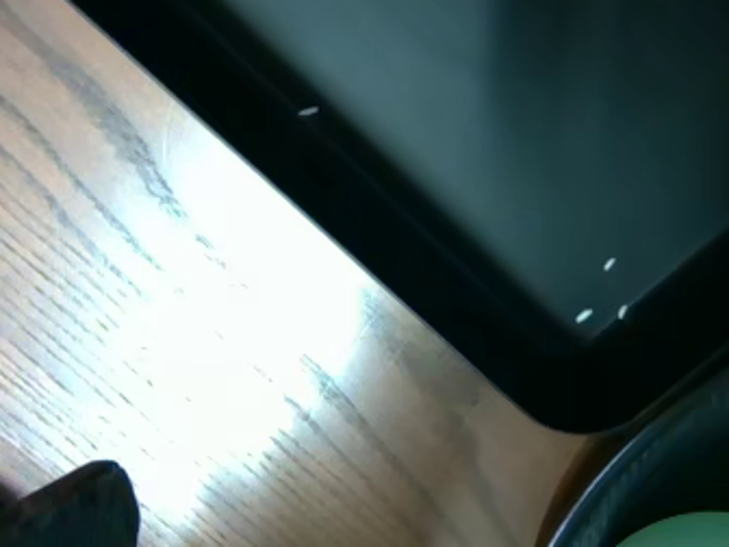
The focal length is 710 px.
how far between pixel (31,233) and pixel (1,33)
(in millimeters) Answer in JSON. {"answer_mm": 67}
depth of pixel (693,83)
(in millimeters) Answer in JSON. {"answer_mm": 213}
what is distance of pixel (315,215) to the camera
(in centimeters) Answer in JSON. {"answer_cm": 21.9}
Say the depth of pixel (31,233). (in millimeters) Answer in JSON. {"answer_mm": 266}
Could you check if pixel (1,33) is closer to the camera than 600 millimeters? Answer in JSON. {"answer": true}
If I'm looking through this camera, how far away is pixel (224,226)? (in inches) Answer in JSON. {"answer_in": 10.0}
